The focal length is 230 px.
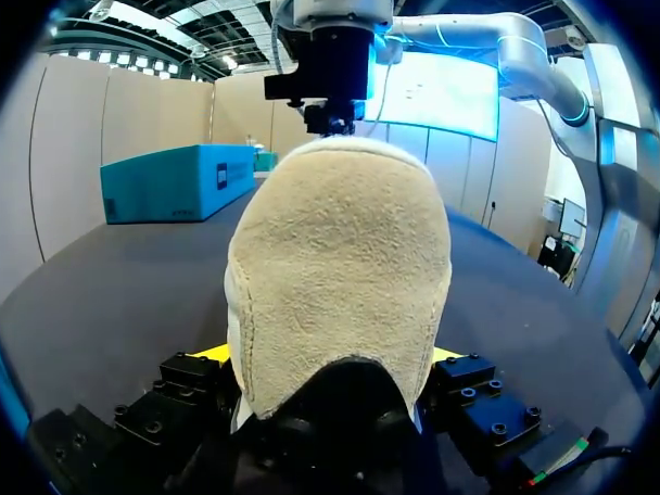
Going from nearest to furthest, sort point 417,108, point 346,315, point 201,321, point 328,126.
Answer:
point 346,315 → point 201,321 → point 328,126 → point 417,108

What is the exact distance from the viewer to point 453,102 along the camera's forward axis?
4.086ft

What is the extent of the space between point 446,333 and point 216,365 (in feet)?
0.549

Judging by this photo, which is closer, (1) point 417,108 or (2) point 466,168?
(1) point 417,108

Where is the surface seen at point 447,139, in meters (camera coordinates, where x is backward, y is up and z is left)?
(-1.833, 1.054, -1.133)

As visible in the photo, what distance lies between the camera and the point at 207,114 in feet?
7.247

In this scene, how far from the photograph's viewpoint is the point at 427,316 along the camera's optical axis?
62 millimetres

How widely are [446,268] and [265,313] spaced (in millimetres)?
55

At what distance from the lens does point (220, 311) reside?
167 millimetres

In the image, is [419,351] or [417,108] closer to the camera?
[419,351]

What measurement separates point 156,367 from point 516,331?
298mm

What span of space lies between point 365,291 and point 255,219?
3.5 centimetres

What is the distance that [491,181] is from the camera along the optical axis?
194.0cm

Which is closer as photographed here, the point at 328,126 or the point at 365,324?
the point at 365,324

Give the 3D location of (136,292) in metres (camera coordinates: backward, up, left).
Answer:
(-0.166, -0.043, 0.195)

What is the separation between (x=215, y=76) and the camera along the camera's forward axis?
2570 millimetres

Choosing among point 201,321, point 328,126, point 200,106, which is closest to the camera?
point 201,321

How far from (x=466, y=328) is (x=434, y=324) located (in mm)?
141

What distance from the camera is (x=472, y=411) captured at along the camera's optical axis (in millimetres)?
46

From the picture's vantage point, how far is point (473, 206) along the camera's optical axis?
2.098 metres

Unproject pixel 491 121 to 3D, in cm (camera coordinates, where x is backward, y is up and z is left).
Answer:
(-116.6, 92.9, -116.1)

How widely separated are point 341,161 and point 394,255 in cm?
2.9

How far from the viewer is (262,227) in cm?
6.0
